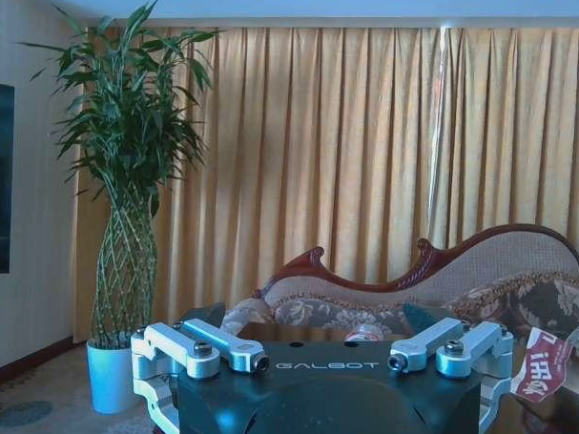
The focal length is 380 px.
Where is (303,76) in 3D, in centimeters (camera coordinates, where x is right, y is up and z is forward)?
(9.8, 96.1, 257.8)

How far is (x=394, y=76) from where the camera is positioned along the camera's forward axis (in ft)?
8.215

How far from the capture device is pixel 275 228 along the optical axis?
2.619 m

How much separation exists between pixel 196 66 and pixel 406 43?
138.8 cm

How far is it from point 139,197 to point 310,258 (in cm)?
96.9

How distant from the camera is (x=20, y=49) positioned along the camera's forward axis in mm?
2264

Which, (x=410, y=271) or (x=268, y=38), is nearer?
(x=410, y=271)

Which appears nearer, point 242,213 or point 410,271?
point 410,271

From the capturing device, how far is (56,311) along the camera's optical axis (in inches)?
103.03

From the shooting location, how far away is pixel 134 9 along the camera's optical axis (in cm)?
232.1

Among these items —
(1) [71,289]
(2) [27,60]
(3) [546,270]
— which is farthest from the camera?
(1) [71,289]

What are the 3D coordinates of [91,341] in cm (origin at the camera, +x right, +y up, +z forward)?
(-104.0, -65.0, 196.1)

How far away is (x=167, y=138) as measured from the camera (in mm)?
1943

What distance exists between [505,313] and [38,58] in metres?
3.020

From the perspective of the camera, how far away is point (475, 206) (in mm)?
2475

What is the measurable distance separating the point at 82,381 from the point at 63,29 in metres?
2.303

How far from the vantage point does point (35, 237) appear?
7.965 feet
